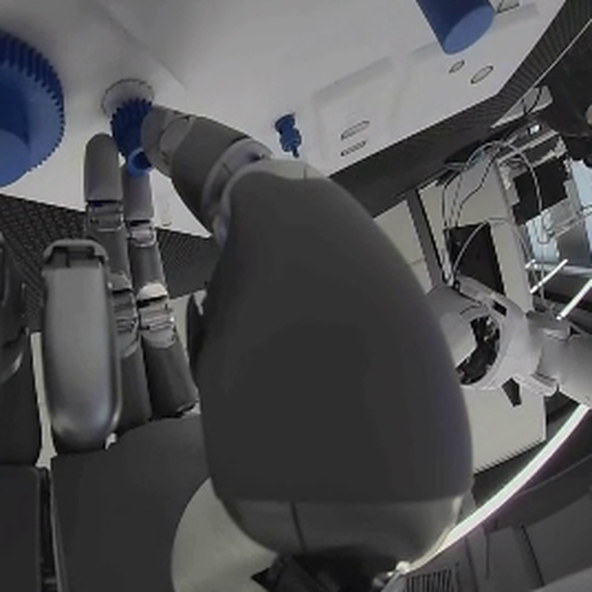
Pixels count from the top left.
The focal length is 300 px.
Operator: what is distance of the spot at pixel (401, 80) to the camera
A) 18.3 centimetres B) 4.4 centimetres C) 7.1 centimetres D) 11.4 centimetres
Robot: A
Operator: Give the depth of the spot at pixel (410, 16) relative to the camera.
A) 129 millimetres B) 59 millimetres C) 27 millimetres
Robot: A
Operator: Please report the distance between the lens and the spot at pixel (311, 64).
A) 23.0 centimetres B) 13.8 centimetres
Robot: B
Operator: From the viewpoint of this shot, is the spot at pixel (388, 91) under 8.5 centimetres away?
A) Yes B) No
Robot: B
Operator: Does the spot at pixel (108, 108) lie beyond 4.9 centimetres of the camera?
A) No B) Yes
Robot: B
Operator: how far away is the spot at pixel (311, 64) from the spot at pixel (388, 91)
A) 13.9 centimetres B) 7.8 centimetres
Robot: B
